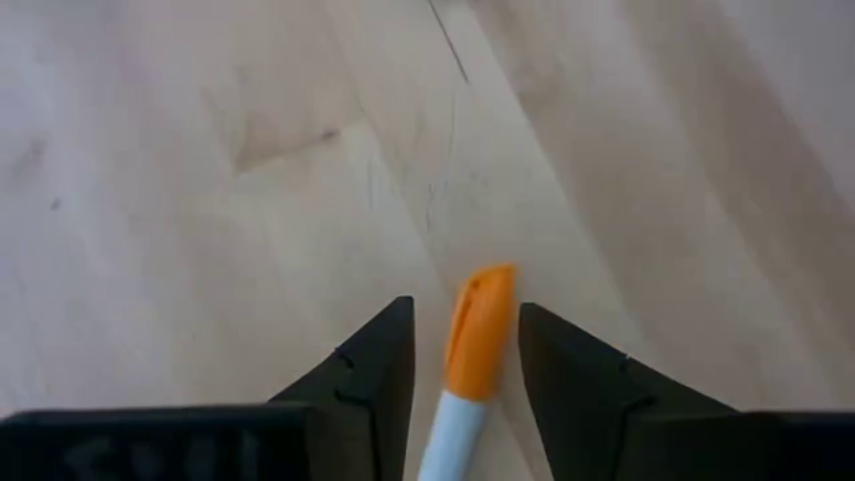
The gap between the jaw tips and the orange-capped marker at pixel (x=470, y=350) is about 1.4 cm.
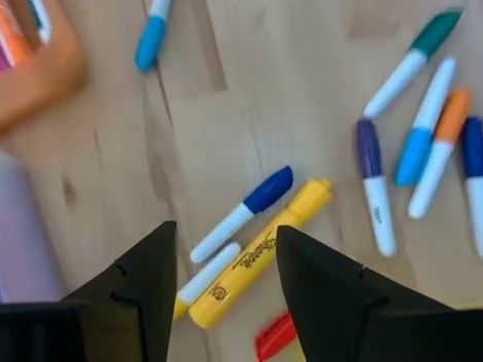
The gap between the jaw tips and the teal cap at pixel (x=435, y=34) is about 20.7 cm.
